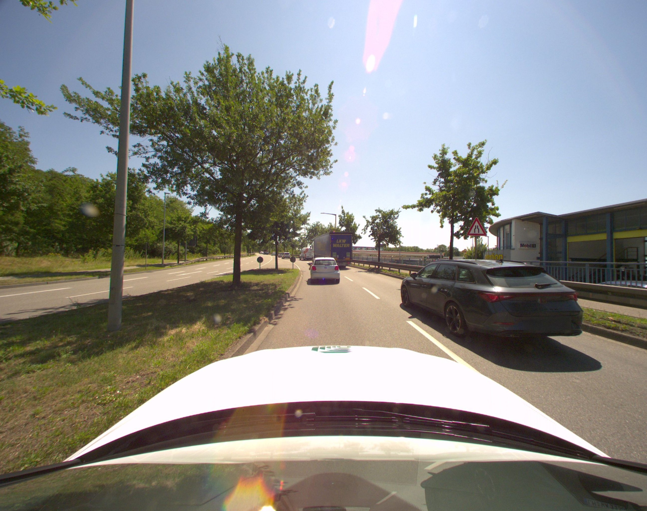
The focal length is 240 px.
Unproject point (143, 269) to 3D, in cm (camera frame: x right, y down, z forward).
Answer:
(-1867, 157, 2454)

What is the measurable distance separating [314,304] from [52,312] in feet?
24.0

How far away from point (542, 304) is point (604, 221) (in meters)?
22.5

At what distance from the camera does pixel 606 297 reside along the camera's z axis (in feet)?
16.3

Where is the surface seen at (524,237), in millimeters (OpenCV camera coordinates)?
(18422, -1538, 22704)

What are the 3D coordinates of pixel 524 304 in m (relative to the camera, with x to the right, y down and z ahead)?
(2.94, 0.74, 3.62)

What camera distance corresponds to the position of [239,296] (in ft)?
27.4

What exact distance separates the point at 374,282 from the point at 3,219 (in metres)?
21.4

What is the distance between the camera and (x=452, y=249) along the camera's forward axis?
12104 millimetres

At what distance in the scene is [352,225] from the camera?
122ft

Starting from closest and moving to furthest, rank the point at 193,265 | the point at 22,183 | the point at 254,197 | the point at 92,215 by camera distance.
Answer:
1. the point at 254,197
2. the point at 22,183
3. the point at 92,215
4. the point at 193,265

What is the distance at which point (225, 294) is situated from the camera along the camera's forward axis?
8.76 m

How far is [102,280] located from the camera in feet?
54.5

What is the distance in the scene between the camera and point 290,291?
31.6 ft

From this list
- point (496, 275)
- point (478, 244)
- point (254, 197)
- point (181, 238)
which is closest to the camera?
point (496, 275)

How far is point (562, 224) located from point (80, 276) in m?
38.3

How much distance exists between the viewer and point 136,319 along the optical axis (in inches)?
214

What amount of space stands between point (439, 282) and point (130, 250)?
43.3m

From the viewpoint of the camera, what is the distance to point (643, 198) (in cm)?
1529

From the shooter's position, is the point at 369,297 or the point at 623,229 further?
the point at 623,229

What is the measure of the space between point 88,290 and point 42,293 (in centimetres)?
148

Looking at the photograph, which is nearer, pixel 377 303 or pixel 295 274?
pixel 377 303

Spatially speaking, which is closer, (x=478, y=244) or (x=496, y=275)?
(x=496, y=275)
